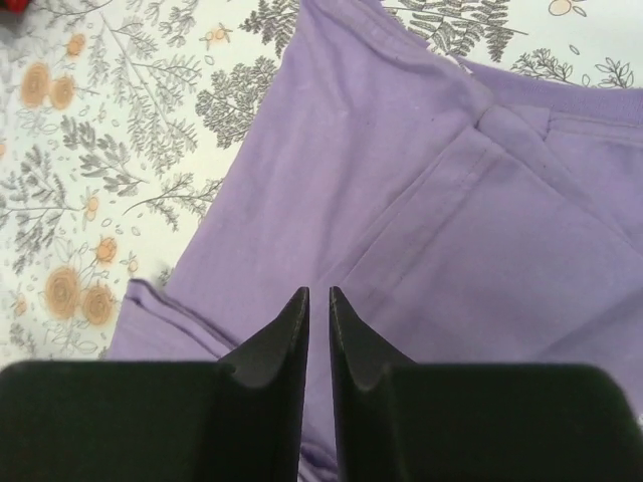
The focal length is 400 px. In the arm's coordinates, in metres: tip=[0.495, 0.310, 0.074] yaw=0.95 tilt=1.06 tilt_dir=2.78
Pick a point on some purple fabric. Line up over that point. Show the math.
Purple fabric: pixel (469, 206)
Where the gripper would land: (362, 297)
Offset right in the image ≈ 0.052 m
Offset up in the image ≈ 0.041 m
Image right, in the arm's axes = (cos(yaw), sin(yaw)) = (cos(0.95), sin(0.95)) = (0.582, 0.813)
Image up, in the arm's axes = (-sin(yaw), cos(yaw)) = (-0.813, 0.582)
Move = offset right × image right + offset up × image up = 0.052 × (0.582, 0.813) + 0.041 × (-0.813, 0.582) = (-0.003, 0.066) m
Goal = tip + move = (0.495, 0.310) + (-0.003, 0.066) = (0.492, 0.376) m
Distance to move = √((-0.003)² + 0.066²) = 0.066 m
Lined up already (within 0.02 m)? 0.066 ≥ 0.02, so no
